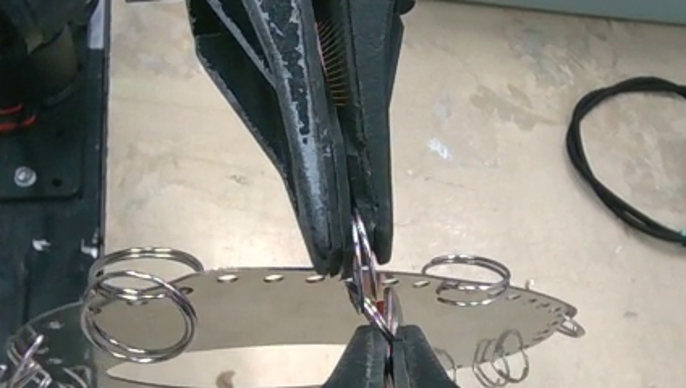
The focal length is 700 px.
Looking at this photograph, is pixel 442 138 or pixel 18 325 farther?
pixel 442 138

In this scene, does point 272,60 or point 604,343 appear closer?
point 272,60

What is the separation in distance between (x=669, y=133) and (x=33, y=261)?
513mm

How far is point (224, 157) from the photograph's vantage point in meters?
0.529

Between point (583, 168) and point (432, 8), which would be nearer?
point (583, 168)

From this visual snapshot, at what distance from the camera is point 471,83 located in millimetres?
594

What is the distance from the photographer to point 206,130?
538mm

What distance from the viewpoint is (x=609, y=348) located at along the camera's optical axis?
19.49 inches

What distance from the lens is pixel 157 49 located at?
0.567 m

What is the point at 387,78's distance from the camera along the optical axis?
141mm

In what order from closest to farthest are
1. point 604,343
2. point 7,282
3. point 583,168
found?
point 7,282 → point 604,343 → point 583,168

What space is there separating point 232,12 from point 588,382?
41.6cm

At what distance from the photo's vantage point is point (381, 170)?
0.139 m

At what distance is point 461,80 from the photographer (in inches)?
23.37

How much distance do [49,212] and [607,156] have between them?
431 millimetres

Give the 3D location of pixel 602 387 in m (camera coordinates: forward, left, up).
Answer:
(0.481, -0.183, -0.136)

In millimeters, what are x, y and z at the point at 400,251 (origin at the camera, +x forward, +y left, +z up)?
(510, -43, -42)

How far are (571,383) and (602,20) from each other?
1.173 feet

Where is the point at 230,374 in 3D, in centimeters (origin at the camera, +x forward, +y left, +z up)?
(45.3, 7.0, -11.4)

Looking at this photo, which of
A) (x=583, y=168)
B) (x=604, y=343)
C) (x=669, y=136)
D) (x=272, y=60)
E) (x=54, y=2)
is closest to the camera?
(x=272, y=60)

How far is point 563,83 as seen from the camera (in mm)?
608

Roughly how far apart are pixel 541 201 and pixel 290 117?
0.444 meters
